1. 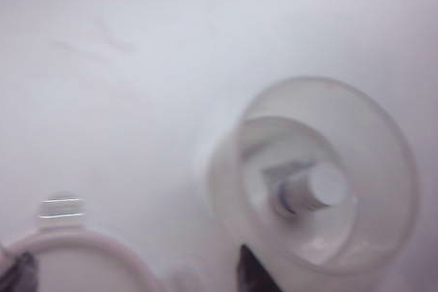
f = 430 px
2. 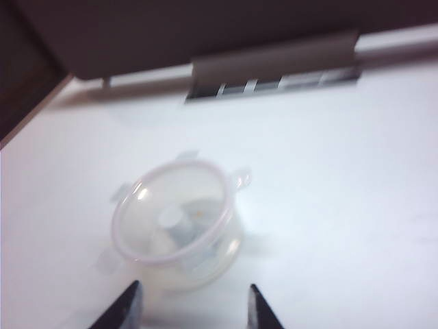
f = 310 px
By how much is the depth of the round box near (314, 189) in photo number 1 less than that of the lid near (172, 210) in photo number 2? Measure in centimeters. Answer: 7.3cm.
